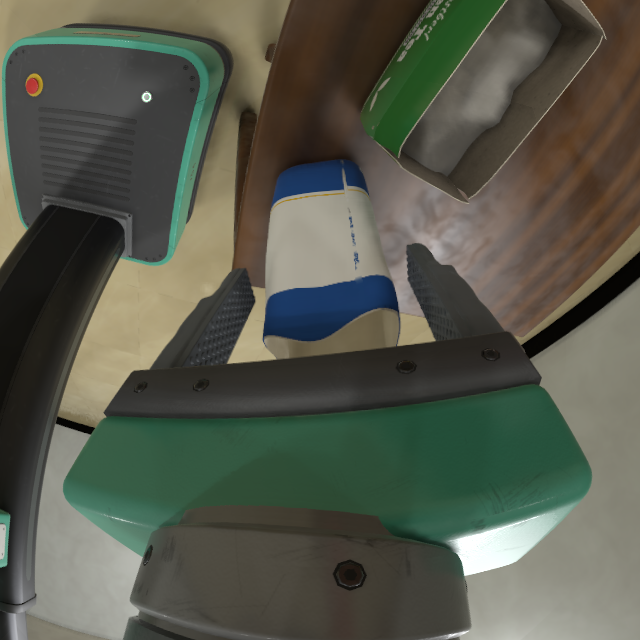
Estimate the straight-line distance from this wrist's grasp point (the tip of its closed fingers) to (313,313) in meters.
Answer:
0.058

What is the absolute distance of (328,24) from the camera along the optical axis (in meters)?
0.127

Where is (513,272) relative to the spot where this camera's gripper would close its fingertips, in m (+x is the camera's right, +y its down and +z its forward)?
(0.212, -0.026, 0.120)

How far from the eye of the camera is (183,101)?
391 mm

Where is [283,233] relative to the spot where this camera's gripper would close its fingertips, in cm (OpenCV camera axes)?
(-2.4, -1.8, -2.2)

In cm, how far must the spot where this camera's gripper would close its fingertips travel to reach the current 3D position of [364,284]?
5.4

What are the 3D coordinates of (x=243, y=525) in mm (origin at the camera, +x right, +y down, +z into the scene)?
(-10, 28, 35)

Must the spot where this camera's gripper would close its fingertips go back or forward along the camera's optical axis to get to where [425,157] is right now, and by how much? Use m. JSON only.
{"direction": "back", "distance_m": 0.022}

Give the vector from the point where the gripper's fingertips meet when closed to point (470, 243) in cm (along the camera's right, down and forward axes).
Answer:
(14.0, -4.6, 8.9)

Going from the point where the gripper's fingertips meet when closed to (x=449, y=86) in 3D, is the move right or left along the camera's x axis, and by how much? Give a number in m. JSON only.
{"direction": "right", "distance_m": 0.066}

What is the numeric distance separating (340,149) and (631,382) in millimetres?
1609

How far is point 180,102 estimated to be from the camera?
39.2 centimetres

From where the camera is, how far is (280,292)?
0.463 feet

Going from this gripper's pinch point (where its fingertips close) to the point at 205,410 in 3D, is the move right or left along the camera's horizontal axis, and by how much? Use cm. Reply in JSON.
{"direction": "left", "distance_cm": 3.1}

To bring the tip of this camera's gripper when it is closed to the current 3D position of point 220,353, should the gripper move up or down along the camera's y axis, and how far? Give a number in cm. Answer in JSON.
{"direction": "down", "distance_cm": 4.3}

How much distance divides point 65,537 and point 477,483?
14.433 feet

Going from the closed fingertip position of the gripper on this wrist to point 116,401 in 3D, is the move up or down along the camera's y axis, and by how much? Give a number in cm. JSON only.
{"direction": "down", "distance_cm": 5.0}

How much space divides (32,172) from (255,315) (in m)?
0.981

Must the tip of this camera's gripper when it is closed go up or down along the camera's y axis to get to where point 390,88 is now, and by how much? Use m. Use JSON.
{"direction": "up", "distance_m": 0.097}

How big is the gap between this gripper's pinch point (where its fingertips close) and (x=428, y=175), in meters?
0.082
